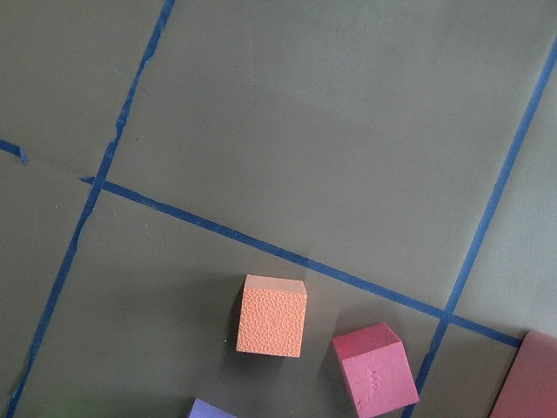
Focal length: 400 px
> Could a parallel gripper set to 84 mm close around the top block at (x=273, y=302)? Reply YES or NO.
YES
